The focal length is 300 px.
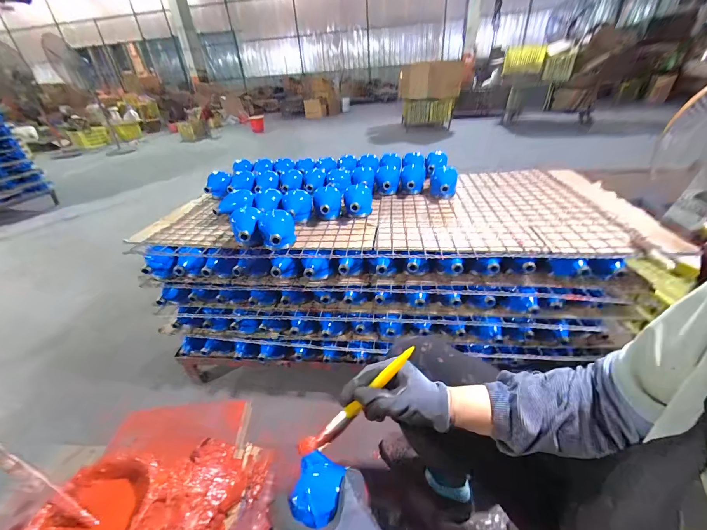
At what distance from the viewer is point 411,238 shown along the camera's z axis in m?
0.780

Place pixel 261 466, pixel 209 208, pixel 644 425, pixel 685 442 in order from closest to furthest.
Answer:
1. pixel 685 442
2. pixel 644 425
3. pixel 261 466
4. pixel 209 208

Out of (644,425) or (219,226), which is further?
(219,226)

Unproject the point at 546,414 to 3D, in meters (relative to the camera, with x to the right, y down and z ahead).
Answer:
(0.227, 0.175, 0.351)

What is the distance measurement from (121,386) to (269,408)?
59.6cm

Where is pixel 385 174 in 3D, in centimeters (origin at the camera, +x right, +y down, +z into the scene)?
(12.0, -33.6, 110.3)

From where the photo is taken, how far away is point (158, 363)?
4.050 ft

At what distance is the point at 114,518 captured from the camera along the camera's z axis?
1.342 ft

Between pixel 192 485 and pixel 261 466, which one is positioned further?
pixel 261 466

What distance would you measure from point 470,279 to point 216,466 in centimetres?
67.9

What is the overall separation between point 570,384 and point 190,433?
2.247ft

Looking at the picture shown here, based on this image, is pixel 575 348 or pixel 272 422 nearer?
pixel 575 348

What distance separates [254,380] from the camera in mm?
1188

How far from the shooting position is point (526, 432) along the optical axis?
35.2 cm

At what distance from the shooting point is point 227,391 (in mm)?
1022

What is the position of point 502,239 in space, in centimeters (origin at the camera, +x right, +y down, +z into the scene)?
(36.8, -6.3, 73.4)

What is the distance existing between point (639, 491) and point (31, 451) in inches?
55.81

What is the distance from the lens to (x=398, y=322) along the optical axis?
2.673ft

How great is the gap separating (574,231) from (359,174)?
69.4cm

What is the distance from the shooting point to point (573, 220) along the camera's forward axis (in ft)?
2.614

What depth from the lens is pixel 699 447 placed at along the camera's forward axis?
8.94 inches

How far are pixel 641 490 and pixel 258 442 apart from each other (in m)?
0.863

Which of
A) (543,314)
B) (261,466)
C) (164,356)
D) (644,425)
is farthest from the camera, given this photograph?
(164,356)
